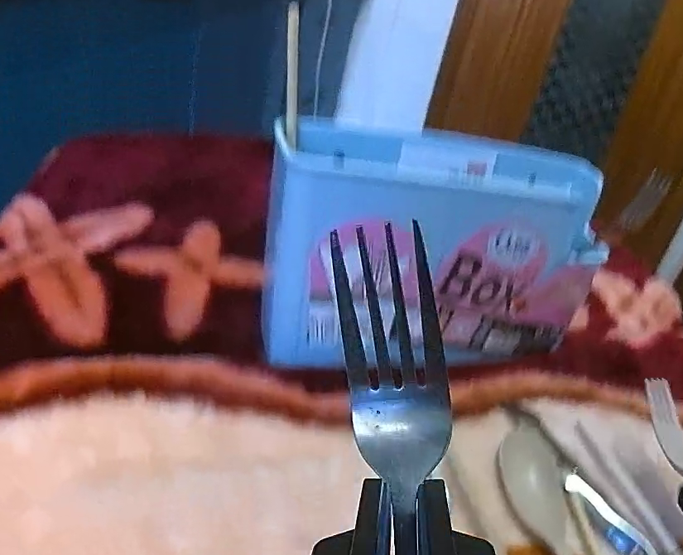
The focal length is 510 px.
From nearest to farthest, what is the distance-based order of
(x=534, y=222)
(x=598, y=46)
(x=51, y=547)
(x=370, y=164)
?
(x=51, y=547)
(x=534, y=222)
(x=370, y=164)
(x=598, y=46)

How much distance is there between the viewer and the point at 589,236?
0.29m

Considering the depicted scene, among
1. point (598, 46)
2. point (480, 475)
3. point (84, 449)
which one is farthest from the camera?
point (598, 46)

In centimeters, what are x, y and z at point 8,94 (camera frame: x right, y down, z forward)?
(-43.2, -25.3, 52.9)

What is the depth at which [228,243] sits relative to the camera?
339 mm

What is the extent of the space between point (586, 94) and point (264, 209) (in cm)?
126.9

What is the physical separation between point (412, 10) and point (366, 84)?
29.1 centimetres

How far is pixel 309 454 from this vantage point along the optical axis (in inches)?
8.20

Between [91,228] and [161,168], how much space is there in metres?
0.11

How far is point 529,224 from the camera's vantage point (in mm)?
235

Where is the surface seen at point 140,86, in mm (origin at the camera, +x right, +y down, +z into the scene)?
(-340, -327, 773)

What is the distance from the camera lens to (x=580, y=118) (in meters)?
1.33

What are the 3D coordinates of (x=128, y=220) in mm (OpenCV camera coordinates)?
(-153, -45, 345)

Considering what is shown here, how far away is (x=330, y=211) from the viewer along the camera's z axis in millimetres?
215

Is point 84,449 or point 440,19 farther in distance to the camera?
point 440,19

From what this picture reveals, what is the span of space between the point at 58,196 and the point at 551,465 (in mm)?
390

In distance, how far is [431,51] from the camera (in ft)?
4.78

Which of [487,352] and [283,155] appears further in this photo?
[487,352]

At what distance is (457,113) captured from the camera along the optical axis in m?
1.43

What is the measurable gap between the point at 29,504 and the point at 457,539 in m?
0.17

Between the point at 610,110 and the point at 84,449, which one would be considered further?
the point at 610,110

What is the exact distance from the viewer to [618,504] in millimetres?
204

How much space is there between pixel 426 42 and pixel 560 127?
1.562 ft
